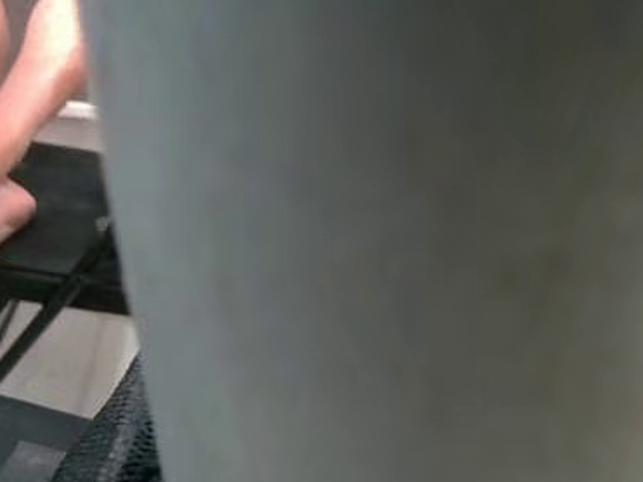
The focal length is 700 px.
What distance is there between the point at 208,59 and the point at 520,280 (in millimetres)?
24

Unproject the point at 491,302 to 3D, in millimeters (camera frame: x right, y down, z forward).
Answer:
(11, 4, 46)

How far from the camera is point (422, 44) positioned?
0.133 ft

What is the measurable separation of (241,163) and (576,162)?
2.1cm

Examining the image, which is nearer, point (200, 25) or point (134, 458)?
point (200, 25)

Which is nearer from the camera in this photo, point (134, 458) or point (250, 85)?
point (250, 85)

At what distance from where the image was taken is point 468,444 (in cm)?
5.1

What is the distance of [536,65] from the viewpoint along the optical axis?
4.0 centimetres

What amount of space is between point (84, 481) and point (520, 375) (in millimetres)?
41

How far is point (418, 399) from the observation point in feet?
0.16

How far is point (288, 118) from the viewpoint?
0.04 metres

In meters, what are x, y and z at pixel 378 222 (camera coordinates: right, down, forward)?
(0.004, -0.001, 0.045)

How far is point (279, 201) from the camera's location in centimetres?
4.5

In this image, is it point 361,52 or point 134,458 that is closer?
point 361,52

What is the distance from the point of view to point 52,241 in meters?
0.93

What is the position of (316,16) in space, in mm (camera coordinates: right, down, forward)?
(0, -13, 41)

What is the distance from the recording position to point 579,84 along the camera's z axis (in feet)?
0.13

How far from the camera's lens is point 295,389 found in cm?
5.1
